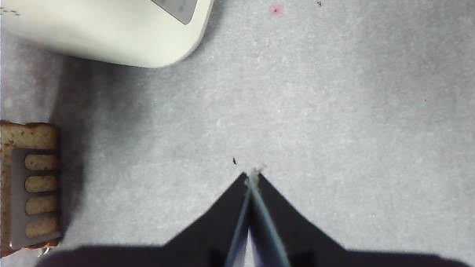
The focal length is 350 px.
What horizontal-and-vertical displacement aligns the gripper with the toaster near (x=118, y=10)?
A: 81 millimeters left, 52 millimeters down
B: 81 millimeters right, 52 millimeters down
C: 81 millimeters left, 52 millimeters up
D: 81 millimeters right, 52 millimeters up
C
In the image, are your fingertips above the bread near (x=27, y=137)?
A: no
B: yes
A
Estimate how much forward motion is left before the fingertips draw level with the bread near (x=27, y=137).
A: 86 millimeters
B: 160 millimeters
B
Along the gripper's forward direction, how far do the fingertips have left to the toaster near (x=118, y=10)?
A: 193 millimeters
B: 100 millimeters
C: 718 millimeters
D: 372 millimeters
B
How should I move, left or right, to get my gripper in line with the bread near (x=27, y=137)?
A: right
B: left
B
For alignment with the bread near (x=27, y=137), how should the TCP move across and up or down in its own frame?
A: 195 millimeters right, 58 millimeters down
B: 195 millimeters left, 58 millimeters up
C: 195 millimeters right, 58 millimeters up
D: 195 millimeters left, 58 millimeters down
D
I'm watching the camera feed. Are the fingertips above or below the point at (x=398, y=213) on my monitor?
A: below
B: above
B
